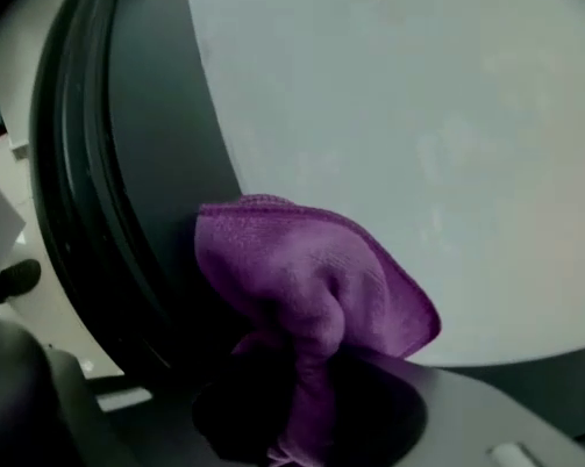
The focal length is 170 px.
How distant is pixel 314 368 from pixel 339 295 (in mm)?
45

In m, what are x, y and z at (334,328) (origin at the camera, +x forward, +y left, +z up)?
(0.082, -0.021, -0.050)

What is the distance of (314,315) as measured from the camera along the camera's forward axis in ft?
0.275

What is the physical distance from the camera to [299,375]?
83mm

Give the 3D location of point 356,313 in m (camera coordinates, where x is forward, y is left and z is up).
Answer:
(0.091, -0.037, -0.046)

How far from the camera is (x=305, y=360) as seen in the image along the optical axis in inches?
3.25

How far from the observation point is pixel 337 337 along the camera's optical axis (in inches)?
3.19

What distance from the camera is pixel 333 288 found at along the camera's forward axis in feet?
0.307

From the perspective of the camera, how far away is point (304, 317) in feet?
0.278

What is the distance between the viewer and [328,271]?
0.311 feet

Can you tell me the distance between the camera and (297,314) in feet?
0.278

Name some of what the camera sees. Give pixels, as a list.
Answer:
- purple cloth [314, 292]
- pale glass [465, 136]
